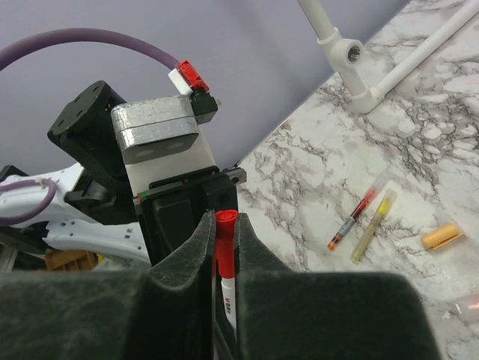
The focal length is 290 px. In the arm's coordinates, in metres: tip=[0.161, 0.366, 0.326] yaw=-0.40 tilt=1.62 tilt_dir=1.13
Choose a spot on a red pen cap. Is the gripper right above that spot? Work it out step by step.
Red pen cap: at (227, 217)
Going straight down, the gripper lands at: (230, 220)
Gap right in the picture ≈ 0.000 m
Gap up in the picture ≈ -0.001 m
Picture right, in the arm's axes = (cos(yaw), sin(yaw)) = (cos(-0.40), sin(-0.40)) = (0.921, -0.389)
Picture up, in the arm's axes = (-sin(yaw), cos(yaw)) = (0.389, 0.921)
Move = gap right · picture right + gap up · picture up = 0.000 · (0.921, -0.389) + (-0.001) · (0.389, 0.921) = (0.000, -0.001) m
Target = tip + move = (0.161, 0.366) + (0.000, -0.001) = (0.161, 0.365) m
Distance to move = √(0.000² + (-0.001)²) = 0.001 m
Lined up (within 0.02 m)? 0.001 < 0.02, so yes
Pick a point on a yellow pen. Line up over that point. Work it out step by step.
Yellow pen: at (390, 196)
Going straight down, the gripper lands at: (230, 220)
Gap right in the picture ≈ 0.063 m
Gap up in the picture ≈ 0.194 m
Picture right, in the arm's axes = (cos(yaw), sin(yaw)) = (cos(-0.40), sin(-0.40)) = (0.921, -0.389)
Picture up, in the arm's axes = (-sin(yaw), cos(yaw)) = (0.389, 0.921)
Move = gap right · picture right + gap up · picture up = 0.063 · (0.921, -0.389) + 0.194 · (0.389, 0.921) = (0.133, 0.154) m
Target = tip + move = (0.161, 0.366) + (0.133, 0.154) = (0.294, 0.520) m
Distance to move = √(0.133² + 0.154²) = 0.203 m
Lined up before the move (within 0.02 m)? 0.203 ≥ 0.02, so no
